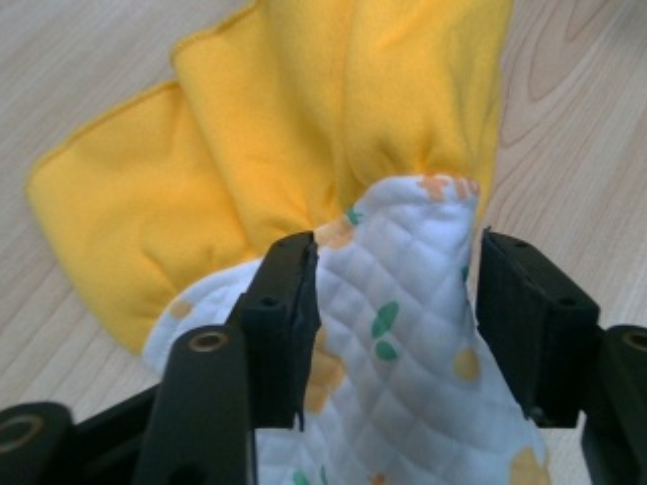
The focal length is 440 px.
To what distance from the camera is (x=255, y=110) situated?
14.0 cm

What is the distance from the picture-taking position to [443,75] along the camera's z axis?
4.09 inches

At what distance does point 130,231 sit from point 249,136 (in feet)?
0.170

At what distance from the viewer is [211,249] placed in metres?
0.135

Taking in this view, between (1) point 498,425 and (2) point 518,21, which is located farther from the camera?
(2) point 518,21

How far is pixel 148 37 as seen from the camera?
0.202 meters

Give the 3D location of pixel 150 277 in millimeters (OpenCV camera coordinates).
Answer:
(-53, 11, 140)

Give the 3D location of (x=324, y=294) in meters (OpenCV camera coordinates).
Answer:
(0.000, 0.013, 0.112)

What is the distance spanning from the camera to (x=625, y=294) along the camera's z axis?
173 mm

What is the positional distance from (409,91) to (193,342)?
0.073m

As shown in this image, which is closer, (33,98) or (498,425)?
(498,425)

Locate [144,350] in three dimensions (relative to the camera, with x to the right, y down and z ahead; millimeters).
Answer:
(-58, 35, 146)

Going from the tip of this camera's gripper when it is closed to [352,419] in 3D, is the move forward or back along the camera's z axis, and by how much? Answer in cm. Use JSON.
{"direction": "back", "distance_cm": 1.8}

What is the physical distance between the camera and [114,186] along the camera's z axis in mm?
156

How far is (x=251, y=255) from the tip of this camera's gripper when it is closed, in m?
0.047

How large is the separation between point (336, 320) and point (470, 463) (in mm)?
42

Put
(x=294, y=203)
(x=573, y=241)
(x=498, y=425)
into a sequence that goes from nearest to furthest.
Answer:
1. (x=498, y=425)
2. (x=294, y=203)
3. (x=573, y=241)

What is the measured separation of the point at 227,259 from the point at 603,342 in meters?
0.102

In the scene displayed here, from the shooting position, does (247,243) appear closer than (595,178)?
Yes

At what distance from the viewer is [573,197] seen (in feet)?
0.602

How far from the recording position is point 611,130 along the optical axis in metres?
0.191

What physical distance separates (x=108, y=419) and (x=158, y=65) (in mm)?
174

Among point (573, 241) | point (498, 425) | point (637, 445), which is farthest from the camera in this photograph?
point (573, 241)

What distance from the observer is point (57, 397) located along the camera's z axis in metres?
0.165

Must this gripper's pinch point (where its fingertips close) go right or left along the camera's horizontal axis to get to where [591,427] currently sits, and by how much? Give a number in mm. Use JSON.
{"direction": "right", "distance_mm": 26}

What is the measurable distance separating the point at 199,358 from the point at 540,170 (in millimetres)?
174

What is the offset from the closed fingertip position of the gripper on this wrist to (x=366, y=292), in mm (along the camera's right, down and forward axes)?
(-8, 3, -19)
